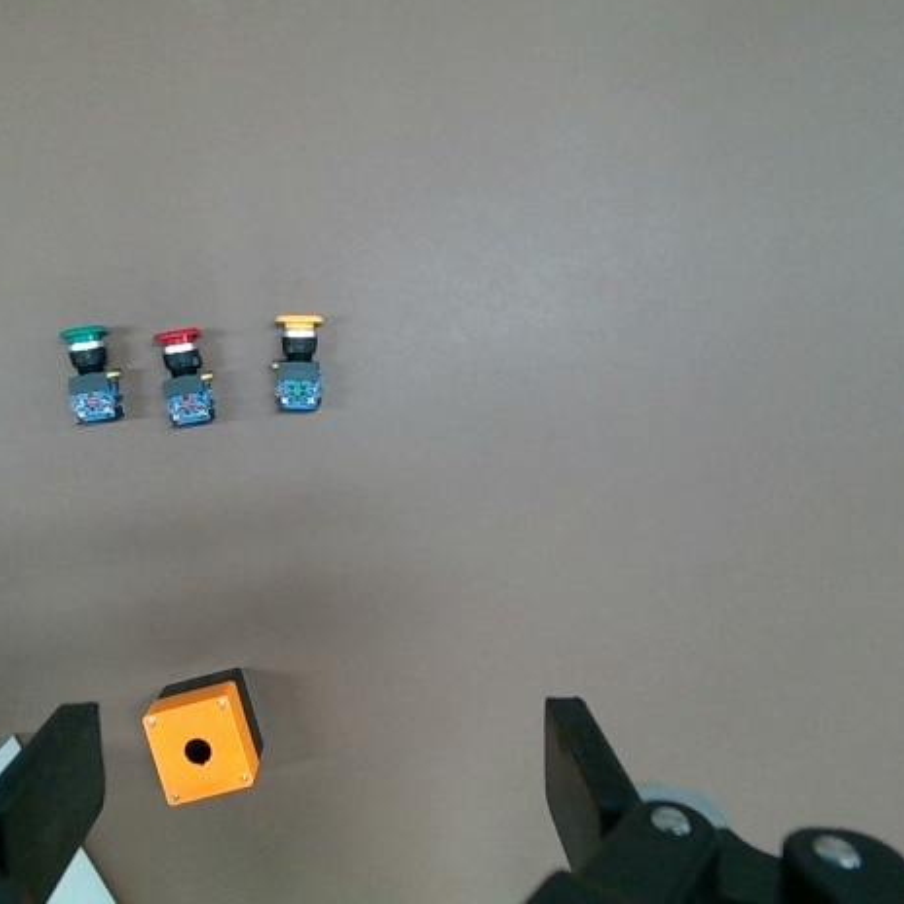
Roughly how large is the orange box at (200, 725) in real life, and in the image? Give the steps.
True span ≈ 9.5 cm
Edge pixels: (188, 680), (219, 793)
Span in pixels = √((219 − 188)² + (793 − 680)²) = 117 px
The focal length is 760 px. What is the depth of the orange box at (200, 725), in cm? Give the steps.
Depth = focal length × true span ÷ span in pixels = 760 × 9.5 ÷ 117 = 61.7 cm
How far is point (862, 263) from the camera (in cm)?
63.1
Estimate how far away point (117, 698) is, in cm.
66.3
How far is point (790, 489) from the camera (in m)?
0.647
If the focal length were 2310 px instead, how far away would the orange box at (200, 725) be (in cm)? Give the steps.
Depth = focal length × true span ÷ span in pixels = 2310 × 9.5 ÷ 117 = 187.6 cm
